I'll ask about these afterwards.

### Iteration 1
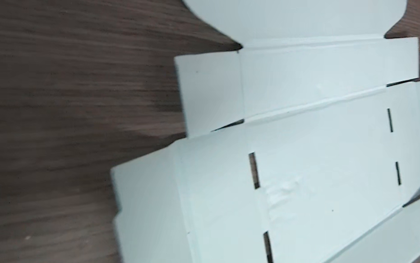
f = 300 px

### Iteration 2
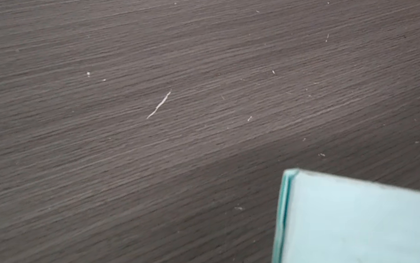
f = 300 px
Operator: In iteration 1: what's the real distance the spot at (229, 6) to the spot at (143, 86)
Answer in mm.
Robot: Roughly 63 millimeters
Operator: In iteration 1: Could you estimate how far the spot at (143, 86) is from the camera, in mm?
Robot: Roughly 154 millimeters

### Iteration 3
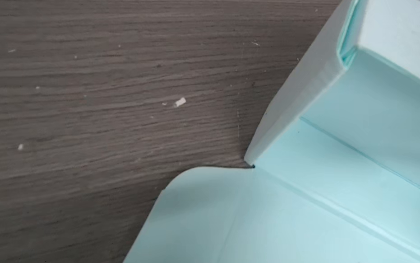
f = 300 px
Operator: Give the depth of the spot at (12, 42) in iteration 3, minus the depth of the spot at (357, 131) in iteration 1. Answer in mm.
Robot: -47 millimeters
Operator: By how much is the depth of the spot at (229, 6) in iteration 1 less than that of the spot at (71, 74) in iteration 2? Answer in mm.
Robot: 67 millimeters

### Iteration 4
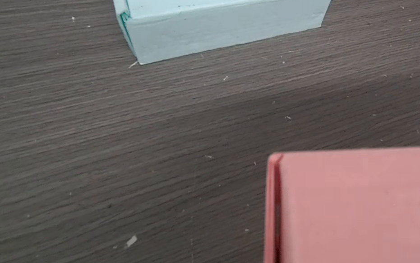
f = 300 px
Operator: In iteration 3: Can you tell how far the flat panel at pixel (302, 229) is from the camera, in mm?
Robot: Roughly 164 millimeters

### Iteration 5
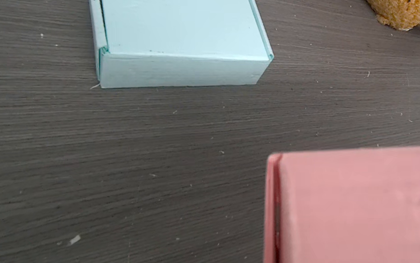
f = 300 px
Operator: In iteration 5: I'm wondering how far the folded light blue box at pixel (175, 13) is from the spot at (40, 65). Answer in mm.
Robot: Roughly 111 millimeters
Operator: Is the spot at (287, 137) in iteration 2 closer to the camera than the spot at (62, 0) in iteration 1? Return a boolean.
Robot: False

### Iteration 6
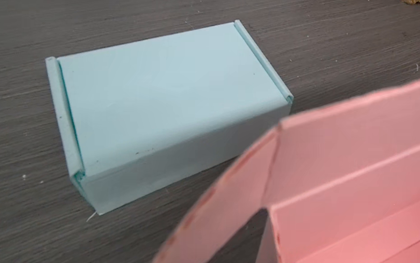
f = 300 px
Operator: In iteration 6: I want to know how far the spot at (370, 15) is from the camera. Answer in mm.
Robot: Roughly 366 millimeters
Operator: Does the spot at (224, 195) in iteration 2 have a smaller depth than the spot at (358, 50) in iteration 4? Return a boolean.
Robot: True
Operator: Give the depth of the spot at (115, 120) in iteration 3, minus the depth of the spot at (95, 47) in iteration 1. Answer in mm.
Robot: 25 millimeters
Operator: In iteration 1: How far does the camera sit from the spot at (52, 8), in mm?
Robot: Roughly 138 millimeters
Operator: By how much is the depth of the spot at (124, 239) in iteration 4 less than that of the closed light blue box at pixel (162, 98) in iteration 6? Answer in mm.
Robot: 40 millimeters
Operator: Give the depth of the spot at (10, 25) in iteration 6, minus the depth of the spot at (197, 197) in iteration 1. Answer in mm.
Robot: 169 millimeters
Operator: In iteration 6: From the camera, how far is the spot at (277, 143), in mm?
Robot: Roughly 66 millimeters
